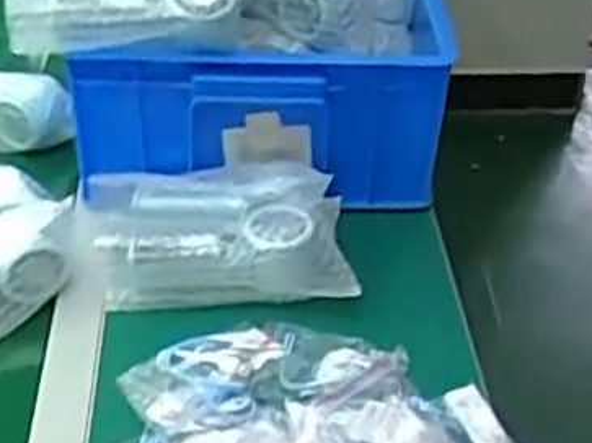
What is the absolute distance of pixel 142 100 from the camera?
883 mm

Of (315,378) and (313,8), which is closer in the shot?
(315,378)

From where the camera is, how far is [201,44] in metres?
0.845

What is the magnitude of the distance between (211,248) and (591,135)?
6.127 feet

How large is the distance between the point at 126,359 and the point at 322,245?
0.181 m

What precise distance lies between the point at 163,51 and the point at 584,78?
185.0cm

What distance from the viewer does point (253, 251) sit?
82.0 cm

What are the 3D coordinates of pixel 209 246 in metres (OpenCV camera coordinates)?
(-0.070, 0.021, 0.825)

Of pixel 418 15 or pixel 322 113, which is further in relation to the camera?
pixel 418 15

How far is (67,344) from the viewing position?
2.685ft

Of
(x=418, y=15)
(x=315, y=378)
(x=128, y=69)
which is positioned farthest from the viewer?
(x=418, y=15)

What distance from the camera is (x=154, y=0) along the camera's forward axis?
83.0 cm

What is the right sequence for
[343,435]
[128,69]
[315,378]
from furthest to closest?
[128,69]
[315,378]
[343,435]

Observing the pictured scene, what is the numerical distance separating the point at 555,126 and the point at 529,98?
0.123m

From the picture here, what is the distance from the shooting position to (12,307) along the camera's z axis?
2.701 ft

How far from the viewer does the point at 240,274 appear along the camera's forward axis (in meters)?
0.823

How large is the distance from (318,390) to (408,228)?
0.240m

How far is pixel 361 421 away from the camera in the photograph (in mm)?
699

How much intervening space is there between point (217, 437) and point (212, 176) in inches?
10.66

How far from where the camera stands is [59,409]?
752 millimetres

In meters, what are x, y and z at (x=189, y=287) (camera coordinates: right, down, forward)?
(-0.087, 0.054, 0.834)

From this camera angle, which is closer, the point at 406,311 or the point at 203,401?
the point at 203,401

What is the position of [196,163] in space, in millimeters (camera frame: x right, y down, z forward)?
(-91, -53, 922)
